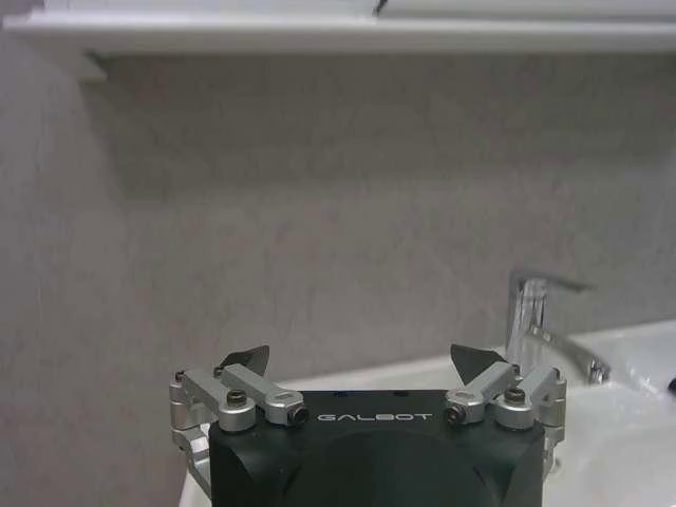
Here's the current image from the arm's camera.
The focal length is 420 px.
<question>Distance from camera to the spot at column 552, row 101: does it exceed 0.29 meters? Return JSON.</question>
<answer>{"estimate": true}</answer>
<question>Roughly how far is the spot at column 552, row 101 from the spot at column 212, row 21 in the actual scene, in metres? Roughly is fine. Return JSON.</question>
<answer>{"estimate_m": 0.41}</answer>
<question>I need to know if the spot at column 29, row 138 is closer than 0.9 meters to the camera. Return JSON.</question>
<answer>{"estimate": true}</answer>
<question>Quick one: depth of the spot at column 212, row 21, in metres? Roughly is fine. Return JSON.</question>
<answer>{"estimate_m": 0.33}</answer>
